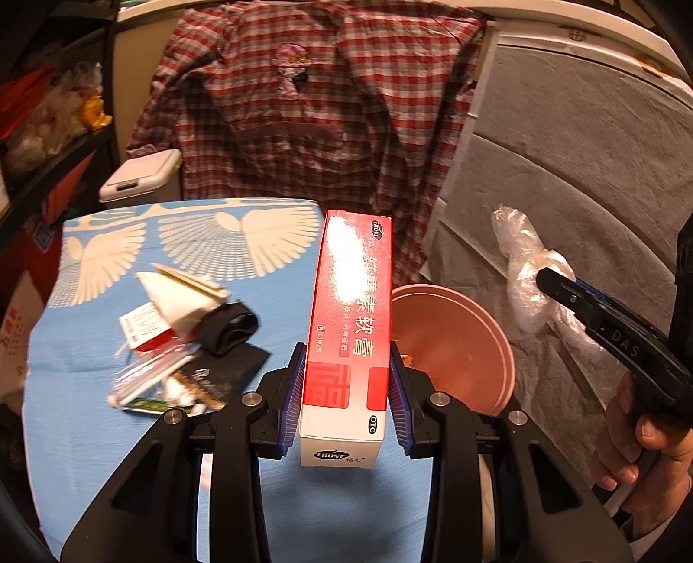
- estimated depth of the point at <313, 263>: 36.1 cm
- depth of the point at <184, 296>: 21.9 cm
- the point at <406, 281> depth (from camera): 66.5 cm
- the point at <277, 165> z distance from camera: 64.7 cm
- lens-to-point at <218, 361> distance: 22.4 cm
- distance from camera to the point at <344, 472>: 17.9 cm
